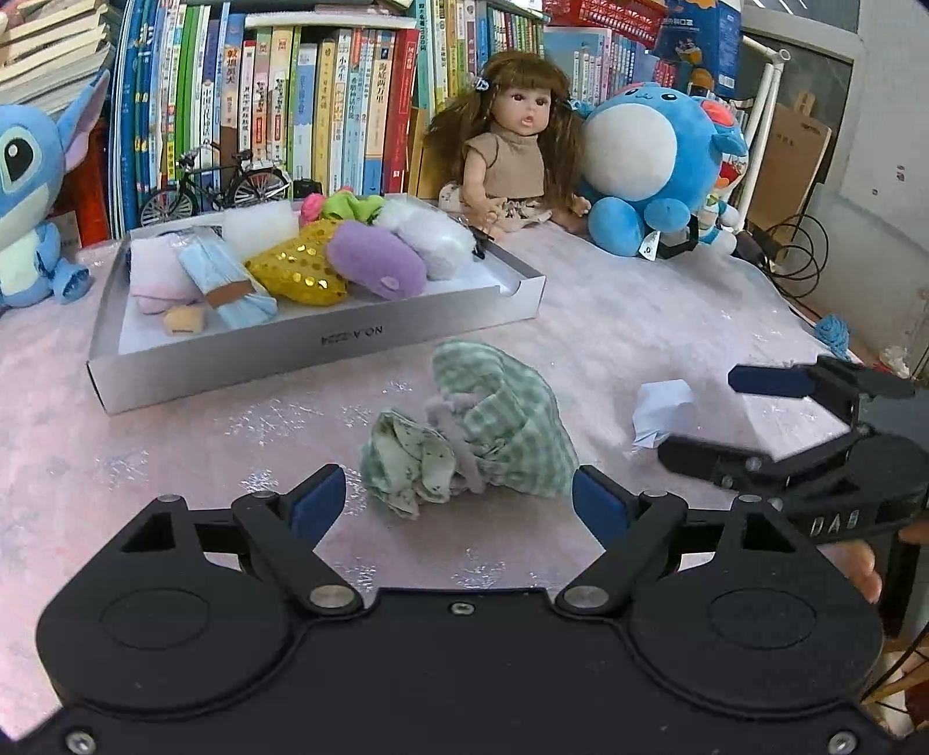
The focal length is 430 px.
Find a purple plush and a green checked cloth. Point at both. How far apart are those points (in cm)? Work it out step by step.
Purple plush: at (366, 255), depth ~ 27.8 cm
Green checked cloth: at (494, 412), depth ~ 17.0 cm
Gap in the image plane ~ 12.0 cm
Depth gap = 27.8 - 17.0 = 10.8 cm
Total distance = sqrt(gap in the image plane**2 + depth gap**2) = sqrt(12.0**2 + 10.8**2) = 16.1 cm
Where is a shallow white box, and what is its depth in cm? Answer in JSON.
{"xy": [137, 365], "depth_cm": 17.3}
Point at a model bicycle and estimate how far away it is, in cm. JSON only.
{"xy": [262, 182], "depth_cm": 41.7}
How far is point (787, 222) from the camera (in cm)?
63.3
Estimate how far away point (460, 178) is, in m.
0.477
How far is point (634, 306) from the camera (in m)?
0.382
